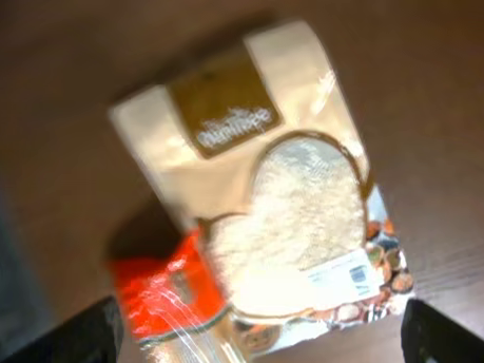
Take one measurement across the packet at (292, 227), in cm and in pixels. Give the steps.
Real size ≈ 22.7 cm
Edges: (205, 60), (343, 326)
Size in the image = √((343 − 205)² + (326 − 60)²) = 300 px
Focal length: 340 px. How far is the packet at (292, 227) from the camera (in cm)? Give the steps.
Distance from the camera = focal length × real size ÷ size in the image = 340 × 22.7 ÷ 300 = 25.7 cm
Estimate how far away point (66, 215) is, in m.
0.284
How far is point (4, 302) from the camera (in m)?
0.282
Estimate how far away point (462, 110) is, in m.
0.275
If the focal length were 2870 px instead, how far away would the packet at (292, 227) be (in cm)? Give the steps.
Distance from the camera = focal length × real size ÷ size in the image = 2870 × 22.7 ÷ 300 = 217.2 cm
